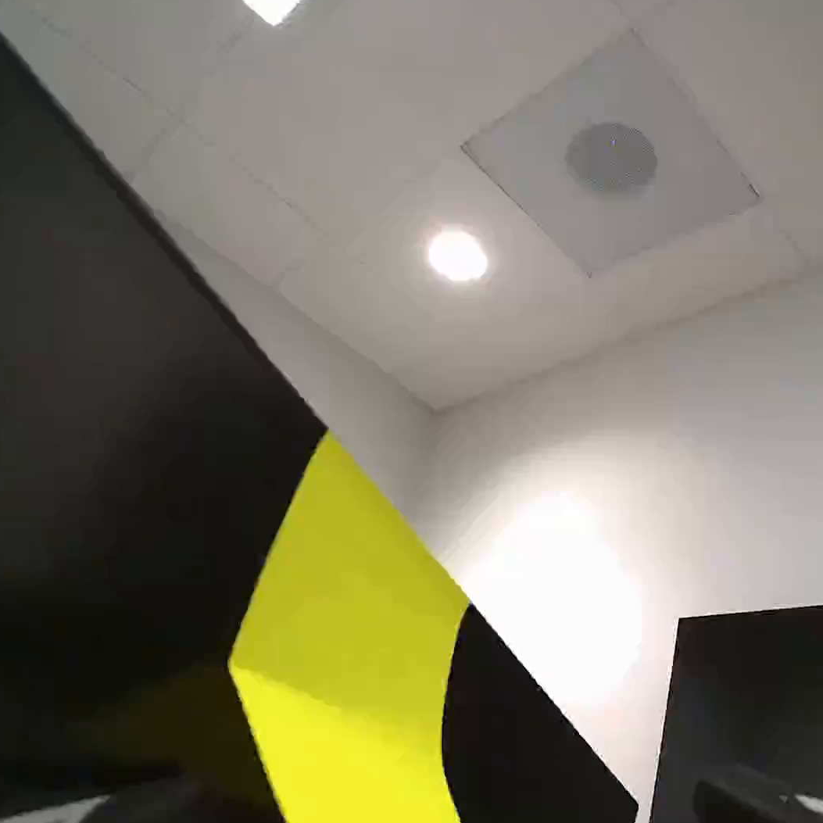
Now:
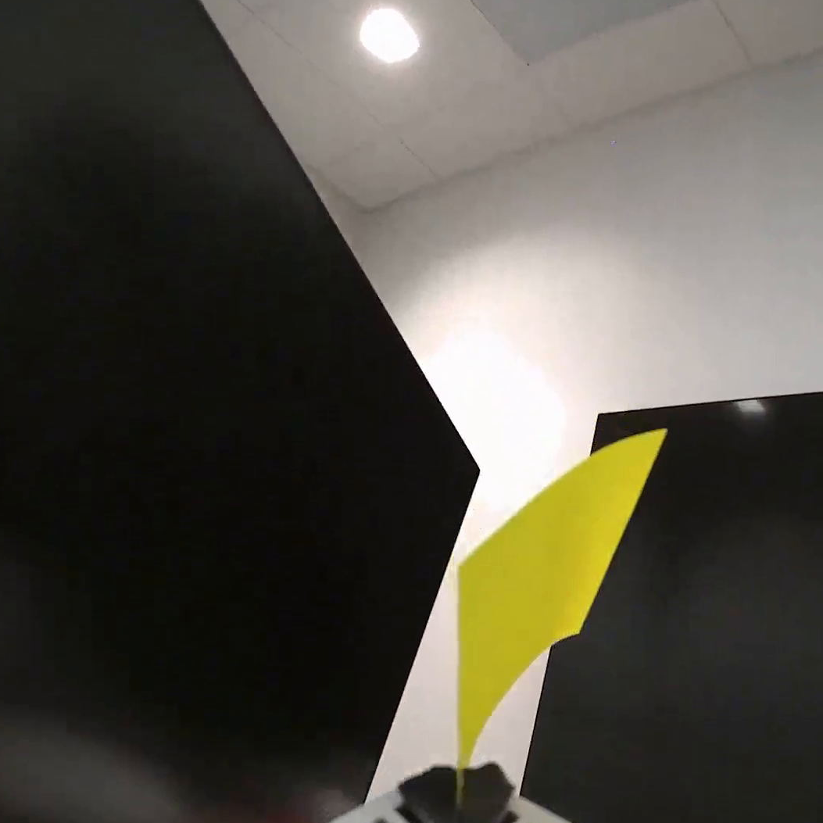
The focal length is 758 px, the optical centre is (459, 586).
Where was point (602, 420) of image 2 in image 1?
[683, 625]
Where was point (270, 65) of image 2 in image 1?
[348, 286]
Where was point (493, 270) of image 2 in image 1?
[564, 470]
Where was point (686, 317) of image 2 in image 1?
[764, 516]
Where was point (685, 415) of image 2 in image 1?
[774, 621]
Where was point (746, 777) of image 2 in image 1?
out of view
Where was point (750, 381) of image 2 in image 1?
out of view
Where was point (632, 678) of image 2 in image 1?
out of view
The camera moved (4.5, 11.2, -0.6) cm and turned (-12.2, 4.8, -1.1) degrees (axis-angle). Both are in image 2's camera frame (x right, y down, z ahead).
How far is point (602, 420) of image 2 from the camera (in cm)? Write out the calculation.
Same point in image 1: (683, 625)
Lens distortion: small
With the camera's turn undone = (683, 625) rotated by (12.2, -4.8, 1.1) degrees = (618, 467)
Parallax in y = 467 - 420 = 47 px
Pixels from centre = 467 - 586 = -119 px
Depth = (focal length * move down - pixels from centre * move ahead) / parallax = (758 * 11.2 - (-119) * (-0.6)) / 47 = (8489.6 - 71.4) / 47 = 8418.2 / 47 = 179.1 cm
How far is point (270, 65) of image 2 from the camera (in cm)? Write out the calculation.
Same point in image 1: (348, 286)
Lens distortion: too large to triangulate
Estimated depth: about 236.8 cm
